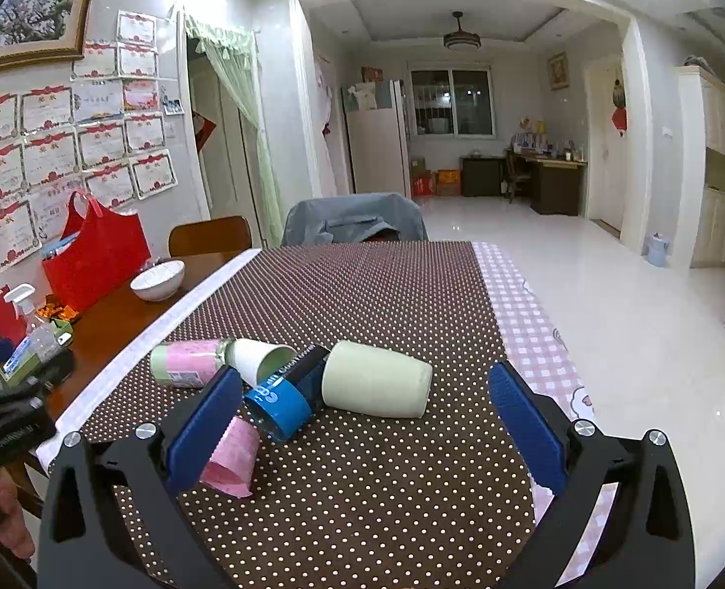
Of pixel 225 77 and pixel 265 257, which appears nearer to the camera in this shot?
pixel 265 257

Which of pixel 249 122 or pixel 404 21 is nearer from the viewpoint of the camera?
pixel 249 122

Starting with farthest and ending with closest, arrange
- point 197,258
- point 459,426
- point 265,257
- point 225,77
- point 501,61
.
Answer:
1. point 501,61
2. point 225,77
3. point 197,258
4. point 265,257
5. point 459,426

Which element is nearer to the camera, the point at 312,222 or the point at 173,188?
the point at 312,222

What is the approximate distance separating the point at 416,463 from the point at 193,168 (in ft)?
5.758

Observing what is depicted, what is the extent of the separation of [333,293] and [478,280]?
0.938ft

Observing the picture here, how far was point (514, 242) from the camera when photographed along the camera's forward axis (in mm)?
2507

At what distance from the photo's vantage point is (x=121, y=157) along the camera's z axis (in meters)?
0.904

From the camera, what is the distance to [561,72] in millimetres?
2573

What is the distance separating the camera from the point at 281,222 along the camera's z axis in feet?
7.998

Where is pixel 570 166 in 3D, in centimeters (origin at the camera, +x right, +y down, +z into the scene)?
(255.2, -153.6, 283.1)

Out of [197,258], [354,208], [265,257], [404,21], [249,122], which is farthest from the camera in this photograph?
[404,21]

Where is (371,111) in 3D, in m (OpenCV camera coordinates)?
(0.102, -2.231, 3.234)

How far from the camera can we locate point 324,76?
8.060ft

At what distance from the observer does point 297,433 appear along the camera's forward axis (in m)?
0.311

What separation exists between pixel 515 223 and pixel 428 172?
190.3cm

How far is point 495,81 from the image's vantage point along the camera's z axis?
11.647ft

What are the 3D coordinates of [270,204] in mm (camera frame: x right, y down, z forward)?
(-762, -739, 2359)

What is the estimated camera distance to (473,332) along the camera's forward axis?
43.2cm

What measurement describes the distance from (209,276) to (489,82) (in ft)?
16.131

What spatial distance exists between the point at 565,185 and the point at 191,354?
13.175 feet

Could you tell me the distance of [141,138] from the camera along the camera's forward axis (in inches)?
39.41

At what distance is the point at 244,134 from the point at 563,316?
8.643ft
